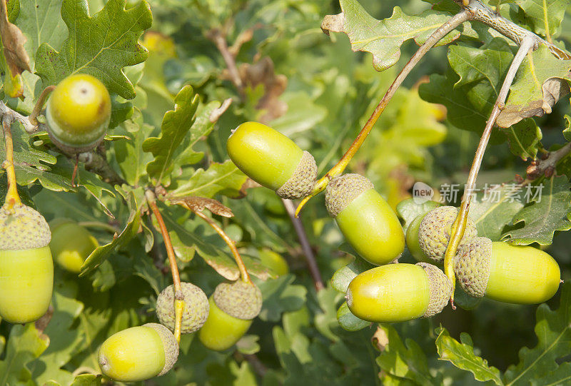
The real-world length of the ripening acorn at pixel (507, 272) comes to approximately 1.2 in.
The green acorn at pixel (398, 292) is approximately 0.6 in in width.
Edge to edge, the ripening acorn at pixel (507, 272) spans 0.6 in.
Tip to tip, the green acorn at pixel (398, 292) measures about 1.1 in.
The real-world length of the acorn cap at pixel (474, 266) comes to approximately 0.6 in.
